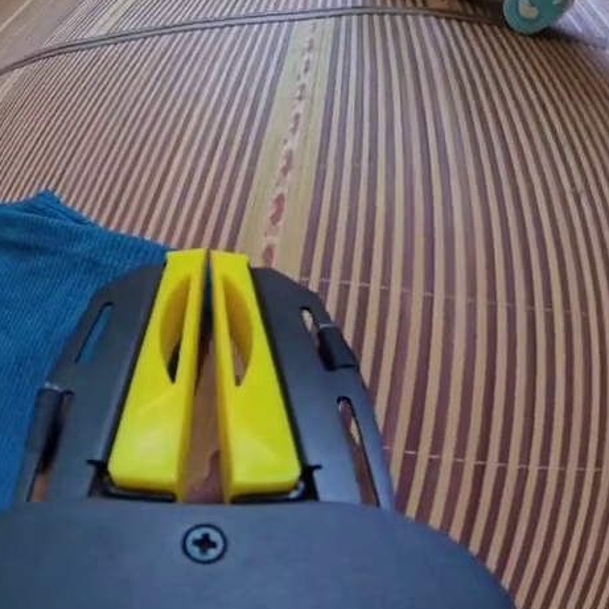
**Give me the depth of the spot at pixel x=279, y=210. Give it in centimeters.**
about 37.1 cm

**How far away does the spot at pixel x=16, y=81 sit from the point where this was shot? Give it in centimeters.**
about 58.5 cm

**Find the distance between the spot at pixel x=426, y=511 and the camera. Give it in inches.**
about 10.3 in

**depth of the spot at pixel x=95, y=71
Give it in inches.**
about 21.0 in

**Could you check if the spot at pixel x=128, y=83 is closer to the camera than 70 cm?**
yes

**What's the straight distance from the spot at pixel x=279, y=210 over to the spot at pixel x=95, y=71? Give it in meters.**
about 0.524 m

